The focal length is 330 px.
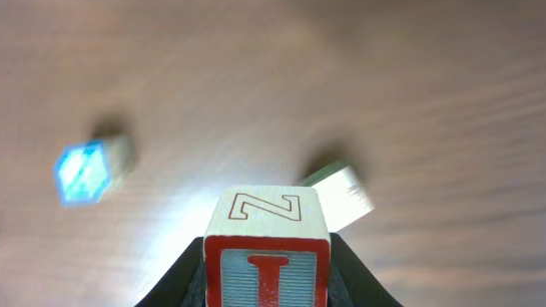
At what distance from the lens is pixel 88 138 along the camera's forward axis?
23.4 cm

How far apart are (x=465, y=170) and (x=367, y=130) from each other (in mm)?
68

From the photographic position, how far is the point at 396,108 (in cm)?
21.1

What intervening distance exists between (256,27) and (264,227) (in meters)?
0.165

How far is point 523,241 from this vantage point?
0.220m

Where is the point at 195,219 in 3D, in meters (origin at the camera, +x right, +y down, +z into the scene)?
(-0.057, 0.048, 0.238)

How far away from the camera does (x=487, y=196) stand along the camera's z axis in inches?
8.52

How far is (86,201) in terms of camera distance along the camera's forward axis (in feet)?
0.799

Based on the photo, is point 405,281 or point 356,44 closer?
point 356,44

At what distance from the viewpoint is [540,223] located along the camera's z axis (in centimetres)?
21.7

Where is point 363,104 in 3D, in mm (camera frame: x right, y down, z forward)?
(58, -32, 212)

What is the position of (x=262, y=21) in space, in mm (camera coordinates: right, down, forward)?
(-7, -86, 208)

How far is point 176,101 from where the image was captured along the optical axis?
22.3 centimetres

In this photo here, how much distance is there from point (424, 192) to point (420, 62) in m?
0.084

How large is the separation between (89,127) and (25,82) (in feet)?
0.194

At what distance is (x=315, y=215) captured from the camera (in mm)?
86

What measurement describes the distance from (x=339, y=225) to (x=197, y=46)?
14.7 centimetres

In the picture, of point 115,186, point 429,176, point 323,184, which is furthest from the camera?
point 115,186

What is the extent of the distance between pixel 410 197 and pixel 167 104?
0.177m

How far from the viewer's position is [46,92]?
0.230 meters

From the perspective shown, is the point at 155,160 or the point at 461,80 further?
the point at 155,160

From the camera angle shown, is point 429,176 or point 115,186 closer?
point 429,176

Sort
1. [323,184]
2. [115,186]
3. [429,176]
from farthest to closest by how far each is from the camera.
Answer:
1. [115,186]
2. [429,176]
3. [323,184]
